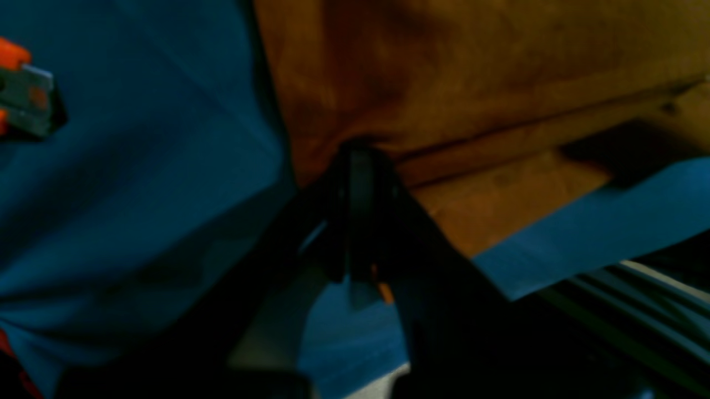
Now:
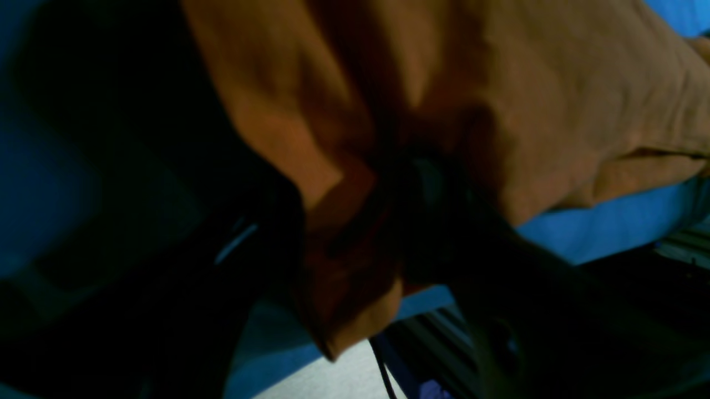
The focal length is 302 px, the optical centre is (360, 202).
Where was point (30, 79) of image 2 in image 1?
[261, 103]
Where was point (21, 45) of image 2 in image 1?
[253, 79]
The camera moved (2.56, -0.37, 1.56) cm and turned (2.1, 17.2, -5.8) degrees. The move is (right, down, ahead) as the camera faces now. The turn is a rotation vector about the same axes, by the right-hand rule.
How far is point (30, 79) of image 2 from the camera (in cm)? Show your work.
Same point in image 1: (261, 103)
Lens distortion: too large to triangulate
Depth ≈ 7.8 cm
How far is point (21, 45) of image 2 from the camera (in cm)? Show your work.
Same point in image 1: (253, 79)
Lens distortion: too large to triangulate
Depth ≈ 7.6 cm
